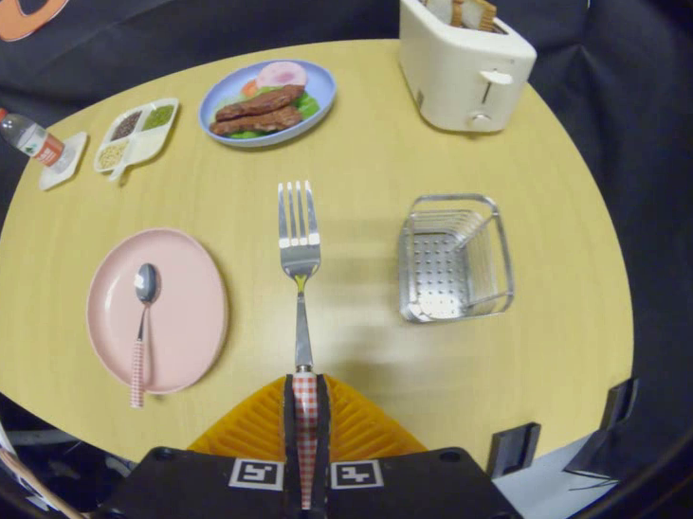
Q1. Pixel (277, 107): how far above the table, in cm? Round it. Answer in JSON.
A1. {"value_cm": 3}

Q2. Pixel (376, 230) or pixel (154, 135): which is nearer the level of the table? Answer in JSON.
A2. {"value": "pixel (376, 230)"}

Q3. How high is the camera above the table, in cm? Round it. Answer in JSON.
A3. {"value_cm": 31}

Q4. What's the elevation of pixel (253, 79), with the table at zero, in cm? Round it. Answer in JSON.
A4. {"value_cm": 2}

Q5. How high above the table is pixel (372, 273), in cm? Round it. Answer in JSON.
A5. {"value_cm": 0}

